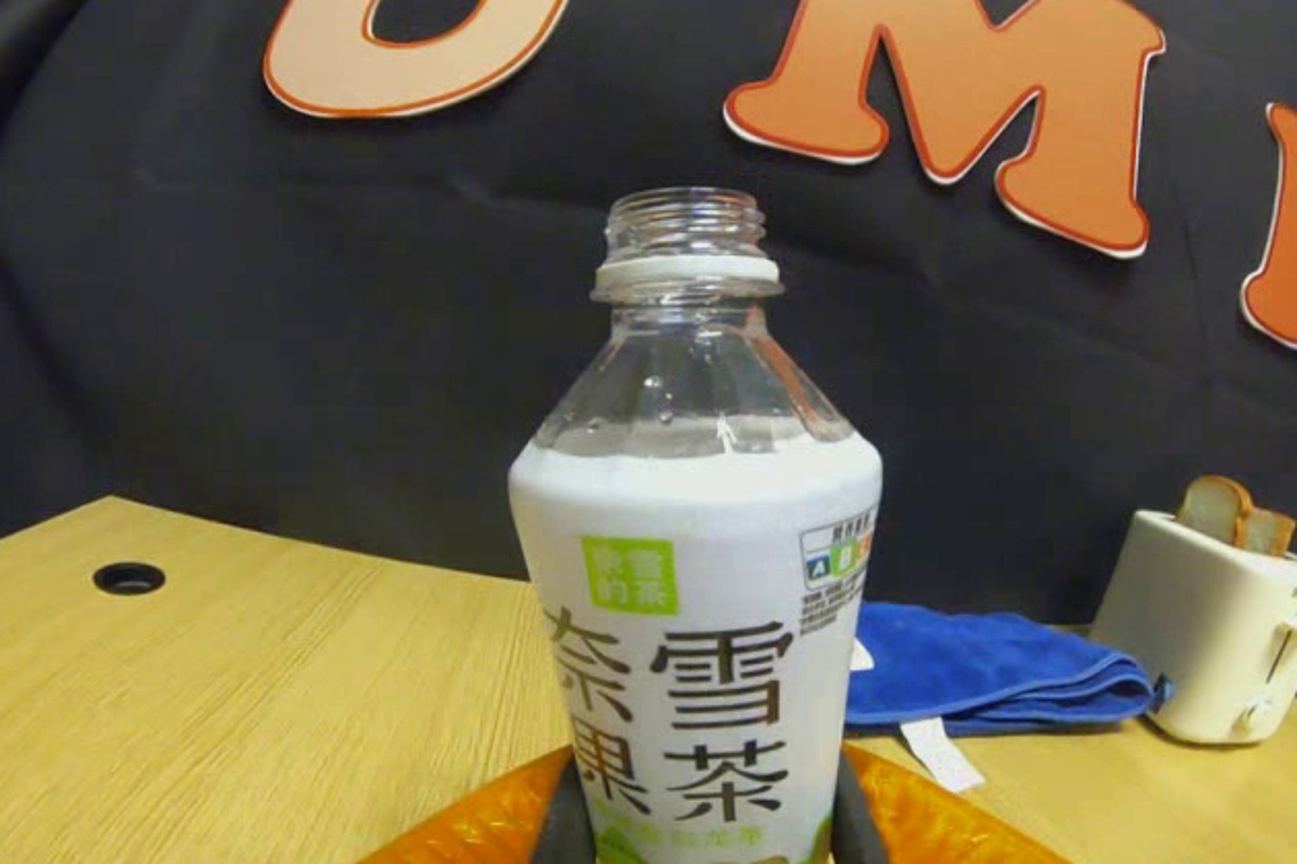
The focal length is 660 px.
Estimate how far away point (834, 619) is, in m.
0.09
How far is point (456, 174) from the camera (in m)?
0.39
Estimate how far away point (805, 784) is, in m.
0.10
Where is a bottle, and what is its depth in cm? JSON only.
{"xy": [693, 483], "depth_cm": 8.1}
